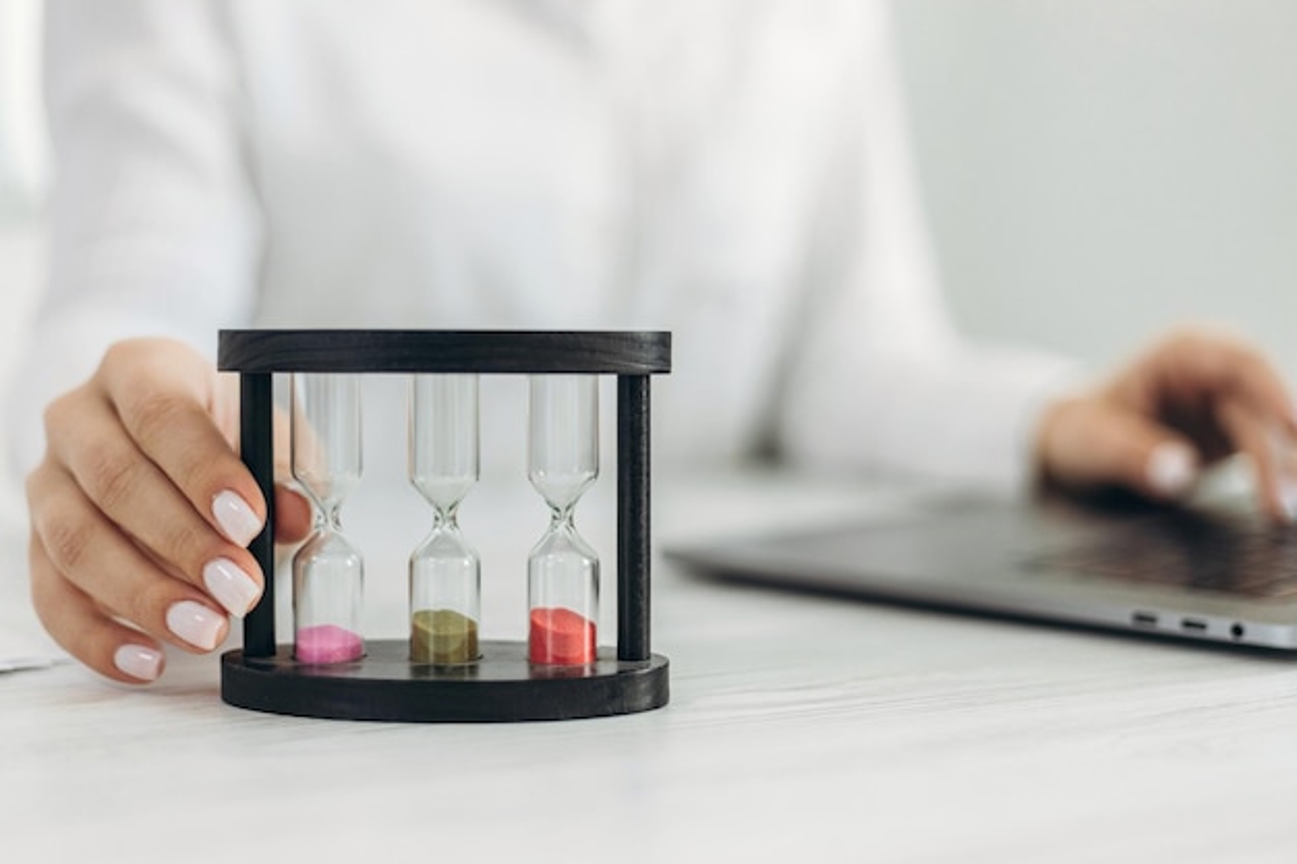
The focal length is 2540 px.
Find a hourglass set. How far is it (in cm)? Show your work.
Pixel: (446, 554)
Endpoints: (371, 330), (521, 720)
Size in pixels = sqrt((521 - 371)^2 + (720 - 330)^2) = 418 px
True size ≈ 10.6 cm
Distance from the camera = focal length * true size / size in pixels = 2540 * 10.6 / 418 = 64.4 cm
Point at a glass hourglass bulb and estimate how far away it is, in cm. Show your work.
Pixel: (446, 539)
Endpoints: (444, 376), (444, 664)
Size in pixels = 664 - 376 = 288 px
True size ≈ 7.4 cm
Distance from the camera = focal length * true size / size in pixels = 2540 * 7.4 / 288 = 65.3 cm
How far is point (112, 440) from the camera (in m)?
0.688
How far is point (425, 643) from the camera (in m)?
0.654
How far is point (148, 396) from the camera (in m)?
0.683
